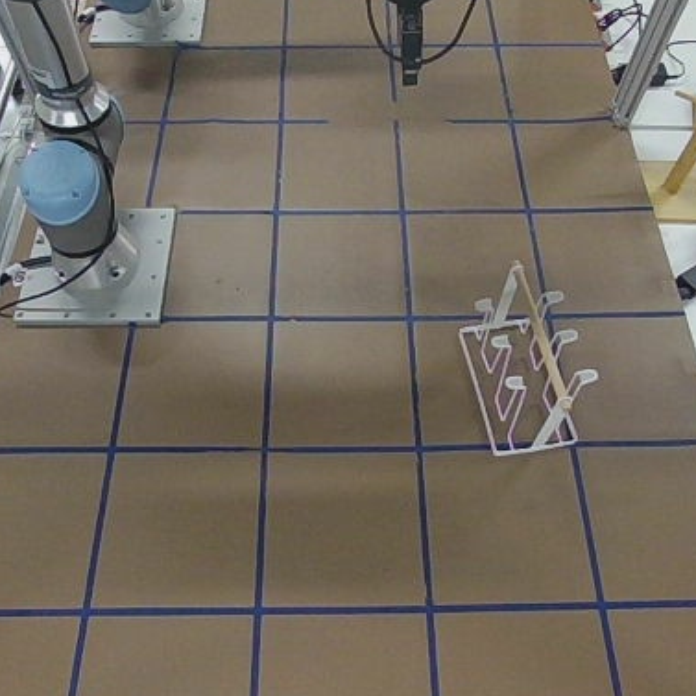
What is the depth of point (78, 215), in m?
1.04
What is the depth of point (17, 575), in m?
0.97
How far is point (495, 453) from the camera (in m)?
1.06
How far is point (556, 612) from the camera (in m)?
0.94
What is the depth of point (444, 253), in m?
1.25
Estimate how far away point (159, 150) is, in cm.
138.5
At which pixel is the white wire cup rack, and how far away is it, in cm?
(514, 349), 114.5 cm
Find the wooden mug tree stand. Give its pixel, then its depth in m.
(682, 187), 1.391 m
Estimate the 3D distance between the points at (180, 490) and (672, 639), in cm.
72.9
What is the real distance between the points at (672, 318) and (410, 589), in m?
0.66
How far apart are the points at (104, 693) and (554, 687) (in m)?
0.59
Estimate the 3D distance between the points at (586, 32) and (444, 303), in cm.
84.4
